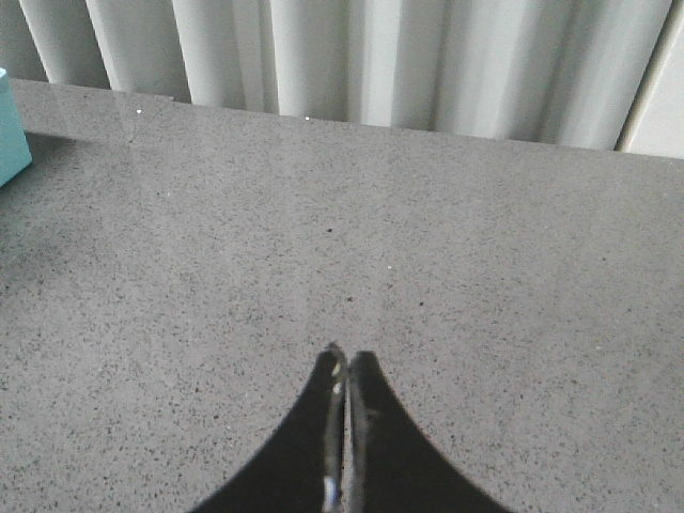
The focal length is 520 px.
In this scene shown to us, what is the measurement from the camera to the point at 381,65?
2.021 feet

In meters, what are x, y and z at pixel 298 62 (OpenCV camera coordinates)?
(-0.057, -0.220, 0.631)

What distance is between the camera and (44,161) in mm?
589

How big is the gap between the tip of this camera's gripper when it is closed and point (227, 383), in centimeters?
28.3

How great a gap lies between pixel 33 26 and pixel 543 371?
74.8cm

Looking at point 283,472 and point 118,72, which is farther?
point 118,72

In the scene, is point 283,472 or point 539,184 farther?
point 539,184

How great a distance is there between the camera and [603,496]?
1.054 feet

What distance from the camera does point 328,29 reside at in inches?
24.08

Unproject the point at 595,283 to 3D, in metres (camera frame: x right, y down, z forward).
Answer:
(0.216, 0.033, 0.455)

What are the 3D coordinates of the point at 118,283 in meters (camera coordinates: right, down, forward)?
(-0.195, 0.033, 0.451)

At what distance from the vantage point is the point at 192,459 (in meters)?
0.336

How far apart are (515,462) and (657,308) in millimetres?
198

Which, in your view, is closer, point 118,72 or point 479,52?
point 479,52

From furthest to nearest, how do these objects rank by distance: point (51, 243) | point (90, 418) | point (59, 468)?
point (51, 243) → point (90, 418) → point (59, 468)

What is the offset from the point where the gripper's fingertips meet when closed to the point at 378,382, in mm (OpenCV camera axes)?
(5, -7, -20)

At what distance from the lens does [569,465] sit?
33.5cm

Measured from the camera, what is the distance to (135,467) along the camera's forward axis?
0.332 meters

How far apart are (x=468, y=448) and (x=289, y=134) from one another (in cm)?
42.8

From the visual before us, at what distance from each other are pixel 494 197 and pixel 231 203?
0.897ft

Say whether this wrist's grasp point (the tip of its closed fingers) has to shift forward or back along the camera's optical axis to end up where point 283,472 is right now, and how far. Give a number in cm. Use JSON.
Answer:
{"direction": "back", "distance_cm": 4.7}

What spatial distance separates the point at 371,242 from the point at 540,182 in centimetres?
21.2

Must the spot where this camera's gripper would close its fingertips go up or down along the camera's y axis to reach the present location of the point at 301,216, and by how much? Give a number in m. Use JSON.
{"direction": "up", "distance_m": 0.061}

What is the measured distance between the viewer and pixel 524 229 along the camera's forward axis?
510 millimetres

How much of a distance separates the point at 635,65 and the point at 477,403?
0.413m

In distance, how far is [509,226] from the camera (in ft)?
1.683

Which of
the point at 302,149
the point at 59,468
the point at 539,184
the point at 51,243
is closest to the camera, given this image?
the point at 59,468
